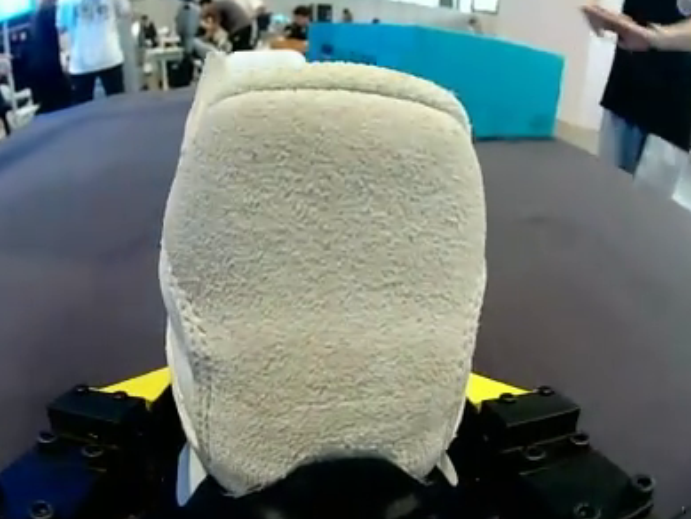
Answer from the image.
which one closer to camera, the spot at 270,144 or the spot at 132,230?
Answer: spot at 270,144
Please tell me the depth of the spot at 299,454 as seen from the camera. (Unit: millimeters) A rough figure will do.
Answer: 63
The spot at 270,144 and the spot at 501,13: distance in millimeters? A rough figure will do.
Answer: 6148
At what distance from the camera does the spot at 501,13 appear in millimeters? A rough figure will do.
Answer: 4392
